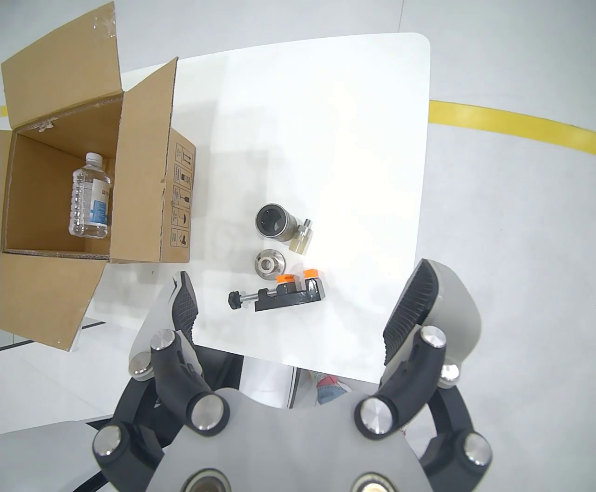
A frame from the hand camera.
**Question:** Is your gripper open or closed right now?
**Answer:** Wide open.

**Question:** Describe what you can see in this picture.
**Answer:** A gripper is above a white table holding several small metal parts, a black and orange clamp-like item, and an open cardboard box with a clear plastic bottle inside.

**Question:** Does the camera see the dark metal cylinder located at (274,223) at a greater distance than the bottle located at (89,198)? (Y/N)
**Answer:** N

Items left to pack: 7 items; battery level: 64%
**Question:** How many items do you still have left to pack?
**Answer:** There are 7 items left to pack.

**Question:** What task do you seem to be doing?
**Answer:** Packing items into a box.

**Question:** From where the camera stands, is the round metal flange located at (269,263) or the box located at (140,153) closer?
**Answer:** box

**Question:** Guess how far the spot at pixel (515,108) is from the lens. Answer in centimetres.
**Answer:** 84.6

